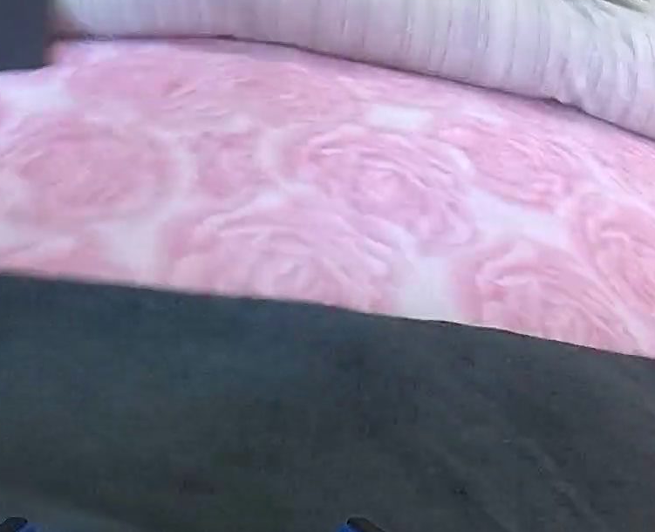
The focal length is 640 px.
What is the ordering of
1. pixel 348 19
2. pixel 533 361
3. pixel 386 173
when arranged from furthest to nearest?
pixel 348 19 → pixel 386 173 → pixel 533 361

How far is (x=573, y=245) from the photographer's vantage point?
0.376 meters

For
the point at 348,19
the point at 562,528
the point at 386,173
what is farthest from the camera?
the point at 348,19

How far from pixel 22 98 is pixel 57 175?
11.5 centimetres

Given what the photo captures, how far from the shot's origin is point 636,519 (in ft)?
0.705

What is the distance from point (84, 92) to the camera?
1.407 feet

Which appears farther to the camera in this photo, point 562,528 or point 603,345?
point 603,345

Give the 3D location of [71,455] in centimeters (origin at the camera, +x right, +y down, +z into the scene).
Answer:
(-8.7, 6.5, 19.9)

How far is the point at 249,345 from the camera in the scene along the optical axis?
25.3 centimetres

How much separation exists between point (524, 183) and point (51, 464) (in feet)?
1.131

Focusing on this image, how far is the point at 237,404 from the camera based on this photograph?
230 mm

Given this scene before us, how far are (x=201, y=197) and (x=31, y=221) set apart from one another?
0.304 ft

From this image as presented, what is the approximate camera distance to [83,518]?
7.13 inches

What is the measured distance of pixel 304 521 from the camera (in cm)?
19.7

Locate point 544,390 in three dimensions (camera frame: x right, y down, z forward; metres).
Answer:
(0.096, 0.049, 0.263)

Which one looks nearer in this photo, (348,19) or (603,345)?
(603,345)

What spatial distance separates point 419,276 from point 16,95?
1.025 feet

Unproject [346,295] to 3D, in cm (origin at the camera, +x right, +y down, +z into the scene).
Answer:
(0.9, 1.4, 30.4)

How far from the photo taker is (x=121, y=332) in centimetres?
24.7

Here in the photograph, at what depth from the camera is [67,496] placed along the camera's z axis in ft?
0.611

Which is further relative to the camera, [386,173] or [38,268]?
[386,173]

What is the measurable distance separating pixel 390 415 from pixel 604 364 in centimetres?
11.9

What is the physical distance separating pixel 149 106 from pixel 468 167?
219 millimetres
